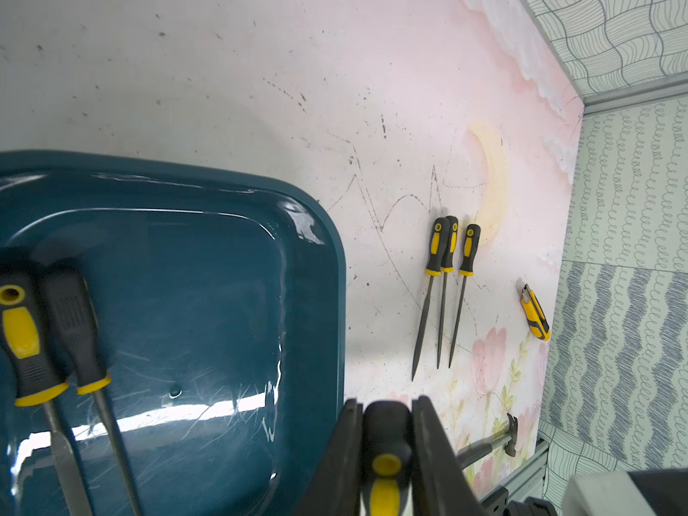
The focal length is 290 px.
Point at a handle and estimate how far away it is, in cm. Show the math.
Position in the image: (474, 230)
Edges: (465, 275), (474, 224)
Apparent size = √((474 − 465)² + (275 − 224)²) = 52 px
Real size ≈ 6.2 cm
Distance from the camera = focal length × real size / apparent size = 290 × 6.2 / 52 = 34.6 cm
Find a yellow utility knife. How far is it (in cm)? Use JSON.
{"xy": [539, 328], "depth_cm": 53.0}
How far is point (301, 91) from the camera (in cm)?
22.0
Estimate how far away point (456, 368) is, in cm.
39.1
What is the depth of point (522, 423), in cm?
55.5
